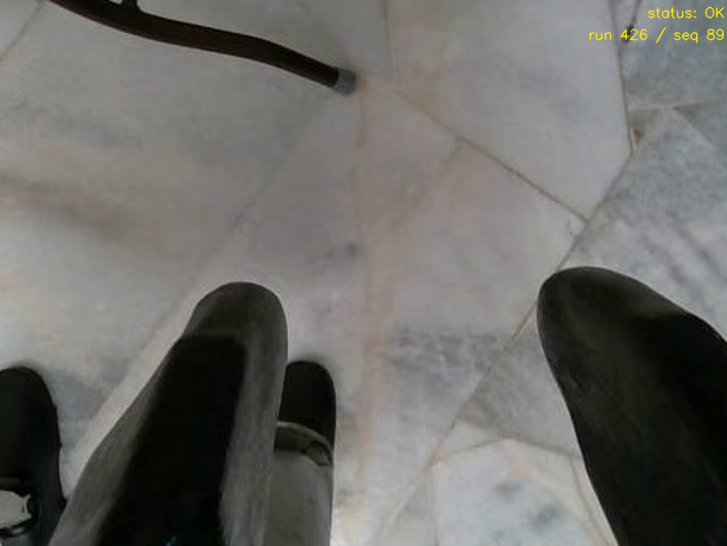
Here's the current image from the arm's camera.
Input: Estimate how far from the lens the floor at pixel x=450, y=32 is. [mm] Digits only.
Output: 685
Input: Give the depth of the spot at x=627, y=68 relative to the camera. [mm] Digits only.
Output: 698
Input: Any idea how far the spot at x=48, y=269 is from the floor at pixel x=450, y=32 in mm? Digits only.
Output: 521
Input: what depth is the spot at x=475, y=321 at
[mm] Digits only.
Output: 665
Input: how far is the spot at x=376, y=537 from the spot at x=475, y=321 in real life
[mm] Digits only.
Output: 254
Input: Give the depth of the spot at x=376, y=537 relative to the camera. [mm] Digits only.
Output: 648
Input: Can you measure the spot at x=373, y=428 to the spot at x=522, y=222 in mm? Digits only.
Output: 277
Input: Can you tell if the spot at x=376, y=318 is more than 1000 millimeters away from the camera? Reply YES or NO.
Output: NO.
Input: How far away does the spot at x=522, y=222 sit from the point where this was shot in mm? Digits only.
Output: 675
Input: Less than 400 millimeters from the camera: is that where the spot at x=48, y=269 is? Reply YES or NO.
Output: NO.
